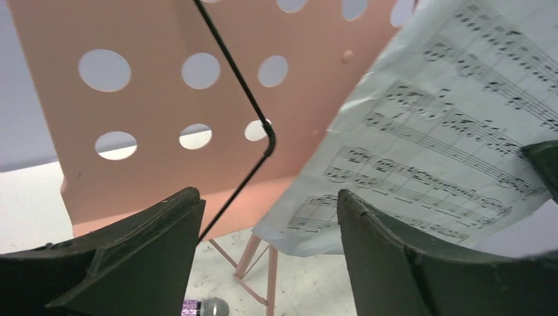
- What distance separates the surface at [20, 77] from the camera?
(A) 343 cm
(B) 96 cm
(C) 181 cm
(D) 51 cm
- D
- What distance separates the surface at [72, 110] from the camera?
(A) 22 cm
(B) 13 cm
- B
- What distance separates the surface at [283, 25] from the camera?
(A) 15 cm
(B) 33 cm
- A
